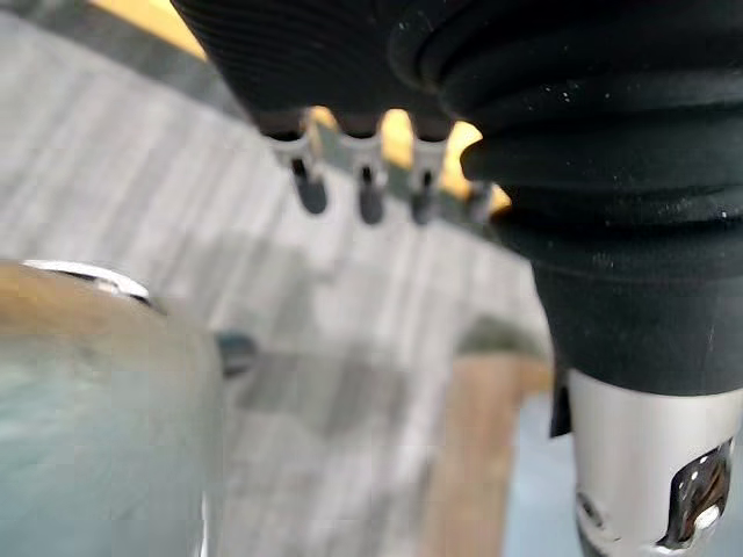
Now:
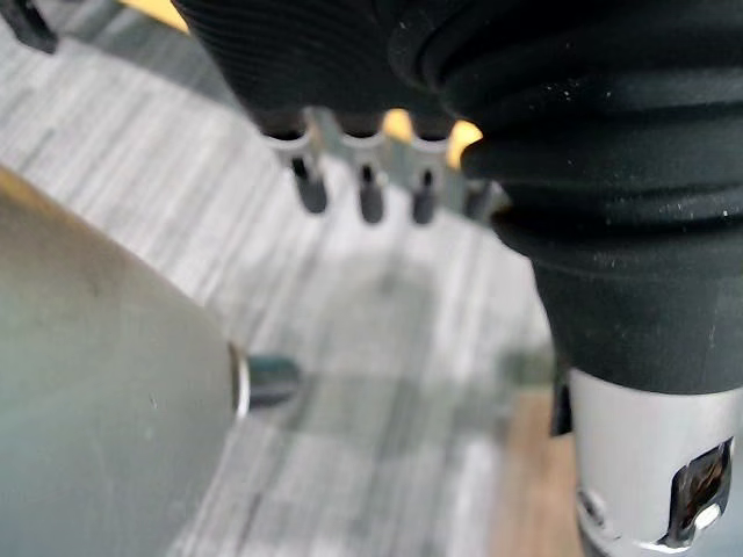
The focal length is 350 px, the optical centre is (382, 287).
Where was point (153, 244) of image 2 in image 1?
[104, 227]
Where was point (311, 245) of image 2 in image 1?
[264, 231]
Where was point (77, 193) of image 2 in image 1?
[23, 177]
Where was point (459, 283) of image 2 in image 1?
[399, 265]
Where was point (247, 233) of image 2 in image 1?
[200, 218]
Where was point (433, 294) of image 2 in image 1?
[376, 275]
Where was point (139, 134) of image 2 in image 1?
[83, 115]
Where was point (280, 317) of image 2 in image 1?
[235, 297]
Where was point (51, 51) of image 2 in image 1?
out of view
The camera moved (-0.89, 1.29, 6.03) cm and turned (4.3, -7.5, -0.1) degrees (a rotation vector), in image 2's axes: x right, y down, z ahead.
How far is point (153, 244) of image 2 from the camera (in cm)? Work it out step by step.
Match in image 1: (104, 227)
Lens distortion: small
Without the rotation = (104, 227) rotated by (-4.3, 7.5, 0.1) degrees = (174, 257)
Disparity in x = 174 - 153 = 21 px
Pixels from centre = 174 - 382 = -208 px
Depth = (focal length * move right - pixels from centre * move ahead) / disparity = (350 * (-0.89) - (-208) * 6.03) / 21 = (-311.5 - (-1254.24)) / 21 = 942.74 / 21 = 44.9 cm
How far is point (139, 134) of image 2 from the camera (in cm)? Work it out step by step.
Match in image 1: (83, 115)
Lens distortion: small
Without the rotation = (83, 115) rotated by (-4.3, 7.5, 0.1) degrees = (162, 160)
Disparity in y = 160 - 134 = 26 px
Pixels from centre = 160 - 287 = -127 px
Depth = (focal length * move down - pixels from centre * move ahead) / disparity = (350 * 1.29 - (-127) * 6.03) / 26 = (451.5 - (-765.81)) / 26 = 1217.31 / 26 = 46.8 cm
